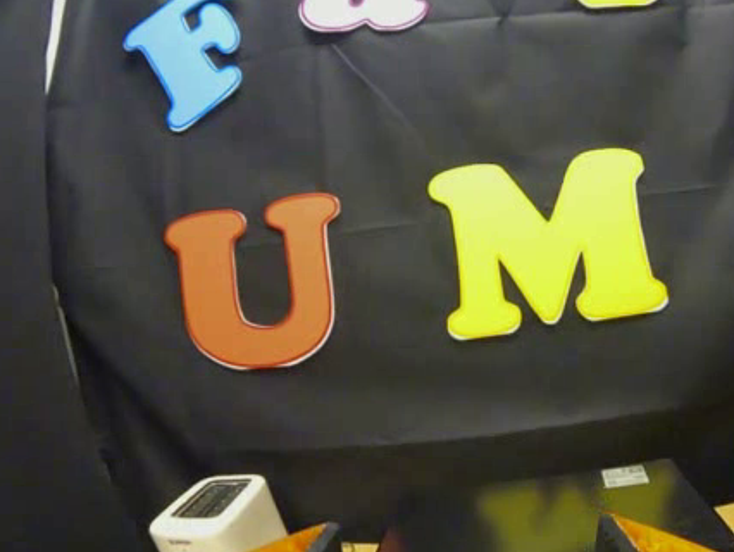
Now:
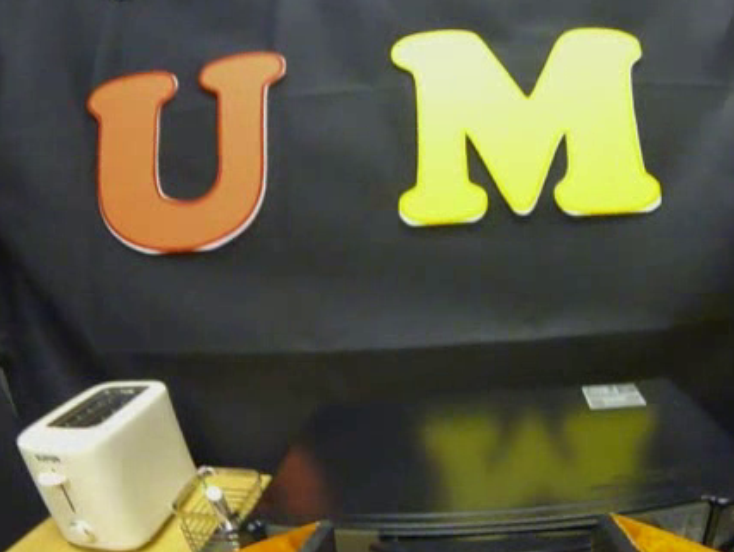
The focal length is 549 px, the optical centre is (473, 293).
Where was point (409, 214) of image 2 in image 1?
[456, 331]
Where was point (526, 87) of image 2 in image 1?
[546, 212]
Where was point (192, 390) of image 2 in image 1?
[289, 482]
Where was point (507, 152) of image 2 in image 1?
[534, 272]
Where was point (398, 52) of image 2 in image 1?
[435, 188]
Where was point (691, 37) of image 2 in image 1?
[687, 142]
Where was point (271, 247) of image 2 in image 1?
[343, 362]
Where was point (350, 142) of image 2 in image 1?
[402, 271]
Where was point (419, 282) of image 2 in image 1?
[469, 383]
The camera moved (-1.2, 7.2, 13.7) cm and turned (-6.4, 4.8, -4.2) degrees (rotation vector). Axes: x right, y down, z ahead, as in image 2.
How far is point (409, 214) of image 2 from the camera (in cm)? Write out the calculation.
In image 1: (456, 331)
Lens distortion: too large to triangulate
Depth ~ 63.4 cm
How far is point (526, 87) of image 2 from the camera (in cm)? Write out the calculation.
In image 1: (546, 212)
Lens distortion: too large to triangulate
Depth ~ 63.7 cm
